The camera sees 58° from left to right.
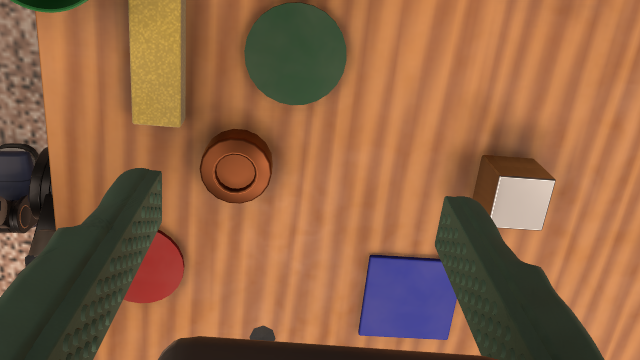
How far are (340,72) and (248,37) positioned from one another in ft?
0.238

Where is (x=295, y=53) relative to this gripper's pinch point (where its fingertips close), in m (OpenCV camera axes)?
(-0.013, -0.102, 0.257)

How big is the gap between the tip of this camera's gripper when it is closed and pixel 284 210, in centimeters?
31.7

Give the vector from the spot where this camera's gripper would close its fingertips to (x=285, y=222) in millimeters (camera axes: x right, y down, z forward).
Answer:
(-24, 28, 320)

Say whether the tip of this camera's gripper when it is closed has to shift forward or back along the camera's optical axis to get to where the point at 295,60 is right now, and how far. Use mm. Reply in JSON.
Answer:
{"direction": "forward", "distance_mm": 259}

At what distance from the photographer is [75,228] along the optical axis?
12.6 centimetres

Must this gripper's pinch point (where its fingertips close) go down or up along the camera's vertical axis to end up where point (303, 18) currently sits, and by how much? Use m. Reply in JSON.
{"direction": "up", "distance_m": 0.125}

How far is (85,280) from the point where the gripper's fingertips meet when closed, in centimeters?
7.2

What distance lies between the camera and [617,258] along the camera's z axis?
0.517 m

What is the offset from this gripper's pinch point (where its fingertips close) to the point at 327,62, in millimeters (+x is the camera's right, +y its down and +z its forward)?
(11, -96, 261)

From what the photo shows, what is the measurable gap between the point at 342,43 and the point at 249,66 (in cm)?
7.1

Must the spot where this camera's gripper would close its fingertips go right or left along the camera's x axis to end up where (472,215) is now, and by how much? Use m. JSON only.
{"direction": "right", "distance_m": 0.046}

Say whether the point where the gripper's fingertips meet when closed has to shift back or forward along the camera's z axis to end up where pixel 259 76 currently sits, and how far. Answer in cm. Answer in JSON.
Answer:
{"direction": "forward", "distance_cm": 26.3}

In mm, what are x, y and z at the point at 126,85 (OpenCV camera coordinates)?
(-147, -72, 437)

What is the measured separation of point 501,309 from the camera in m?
0.119

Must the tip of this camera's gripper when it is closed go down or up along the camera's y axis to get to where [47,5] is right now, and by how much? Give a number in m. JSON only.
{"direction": "up", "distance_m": 0.116}

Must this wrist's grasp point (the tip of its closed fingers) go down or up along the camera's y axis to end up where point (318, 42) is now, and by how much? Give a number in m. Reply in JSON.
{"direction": "up", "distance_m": 0.110}

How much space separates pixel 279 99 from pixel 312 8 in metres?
0.072

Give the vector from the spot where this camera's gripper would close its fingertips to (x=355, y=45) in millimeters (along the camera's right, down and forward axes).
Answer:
(32, -110, 264)

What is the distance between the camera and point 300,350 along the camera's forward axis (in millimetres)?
48
